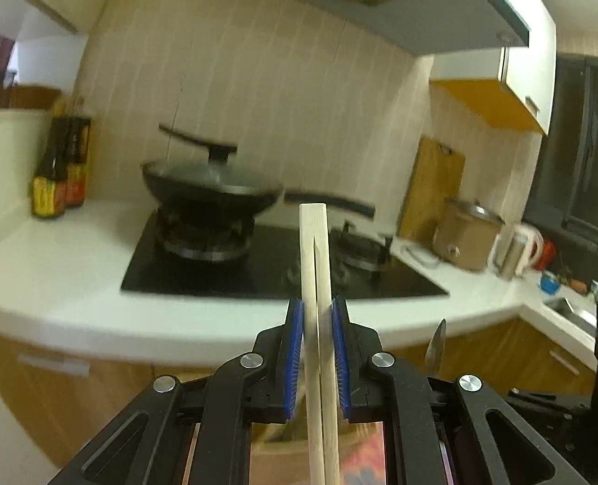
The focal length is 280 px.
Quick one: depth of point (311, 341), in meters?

~0.125 metres

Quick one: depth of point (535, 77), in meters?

~0.690 metres

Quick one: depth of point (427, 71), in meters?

~0.925 metres

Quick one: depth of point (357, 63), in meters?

~0.836 metres

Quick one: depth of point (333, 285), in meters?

~0.566 metres

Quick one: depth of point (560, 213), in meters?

~1.040 metres

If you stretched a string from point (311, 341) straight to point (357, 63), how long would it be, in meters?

~1.000 metres

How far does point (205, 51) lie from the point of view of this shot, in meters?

~0.671 metres

